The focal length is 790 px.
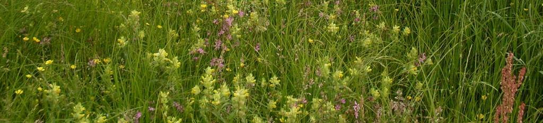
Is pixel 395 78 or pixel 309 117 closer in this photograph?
pixel 309 117

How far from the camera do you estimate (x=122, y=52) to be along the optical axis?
296cm

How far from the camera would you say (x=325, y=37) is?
322 centimetres

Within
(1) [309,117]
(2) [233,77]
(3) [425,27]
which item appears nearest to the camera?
(1) [309,117]

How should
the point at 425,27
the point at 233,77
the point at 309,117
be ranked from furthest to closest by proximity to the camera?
the point at 425,27
the point at 233,77
the point at 309,117

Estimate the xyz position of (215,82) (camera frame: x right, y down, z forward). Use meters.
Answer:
(-0.19, 0.07, 2.70)

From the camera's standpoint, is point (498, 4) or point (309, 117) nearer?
point (309, 117)

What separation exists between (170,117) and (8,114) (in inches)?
18.6

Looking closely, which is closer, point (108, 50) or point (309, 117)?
point (309, 117)

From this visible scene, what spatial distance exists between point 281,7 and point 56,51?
1045 mm

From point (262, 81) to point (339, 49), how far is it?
568mm

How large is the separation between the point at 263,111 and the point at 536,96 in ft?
3.64

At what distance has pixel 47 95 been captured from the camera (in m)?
2.40

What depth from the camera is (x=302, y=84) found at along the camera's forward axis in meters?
2.65

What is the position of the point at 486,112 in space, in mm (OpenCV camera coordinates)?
(774, 185, 2846)

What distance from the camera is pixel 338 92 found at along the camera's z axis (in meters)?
2.63

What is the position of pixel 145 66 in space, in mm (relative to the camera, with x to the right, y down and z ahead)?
(-439, 18, 2742)

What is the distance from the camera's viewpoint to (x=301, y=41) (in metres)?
3.10

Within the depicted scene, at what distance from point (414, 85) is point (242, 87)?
0.81 metres

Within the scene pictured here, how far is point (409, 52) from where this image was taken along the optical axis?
10.7 ft

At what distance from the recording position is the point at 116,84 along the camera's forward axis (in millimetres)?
2600

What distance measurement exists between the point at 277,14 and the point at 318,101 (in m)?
1.14

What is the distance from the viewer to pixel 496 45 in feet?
10.5
